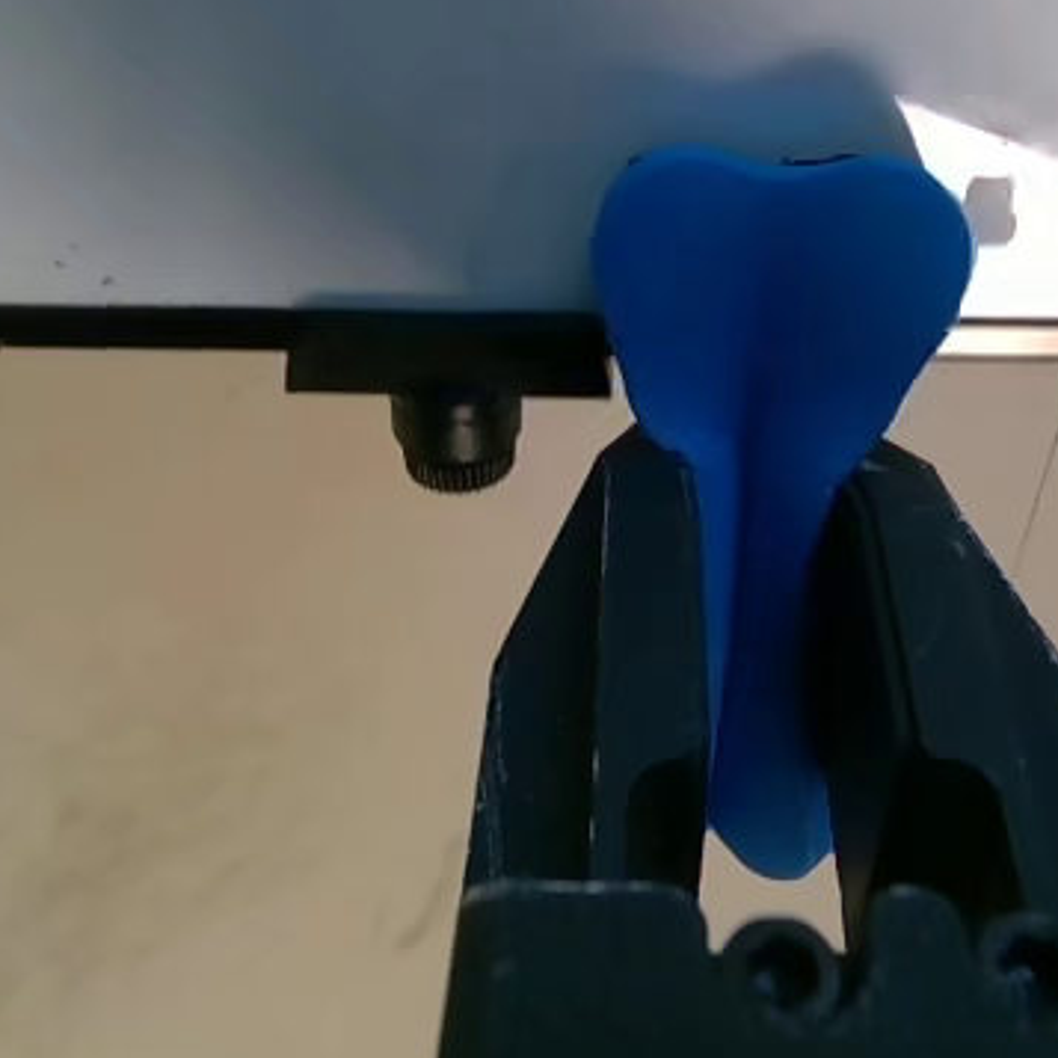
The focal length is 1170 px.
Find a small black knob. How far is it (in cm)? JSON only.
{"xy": [454, 431], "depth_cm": 13.3}
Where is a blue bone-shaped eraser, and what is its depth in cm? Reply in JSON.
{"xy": [777, 297], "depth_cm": 10.7}
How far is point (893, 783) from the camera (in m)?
0.08
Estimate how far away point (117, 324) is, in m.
0.13
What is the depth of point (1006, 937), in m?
0.07
